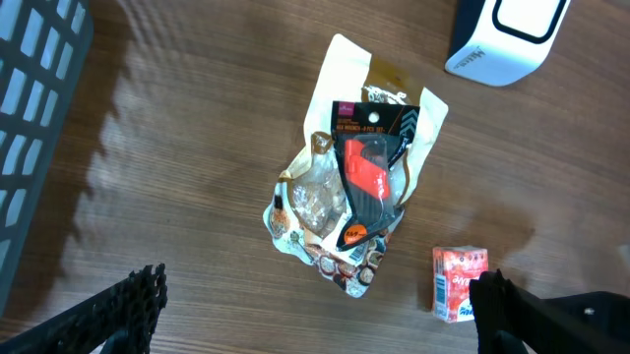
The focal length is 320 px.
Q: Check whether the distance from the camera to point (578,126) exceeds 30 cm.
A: yes
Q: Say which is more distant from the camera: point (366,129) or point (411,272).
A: point (411,272)
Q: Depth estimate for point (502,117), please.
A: 38.1 cm
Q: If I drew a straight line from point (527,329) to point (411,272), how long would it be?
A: 28.8 cm
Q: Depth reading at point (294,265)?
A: 31.6 cm
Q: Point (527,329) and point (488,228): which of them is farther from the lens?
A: point (488,228)
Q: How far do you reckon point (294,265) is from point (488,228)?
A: 23.1 cm
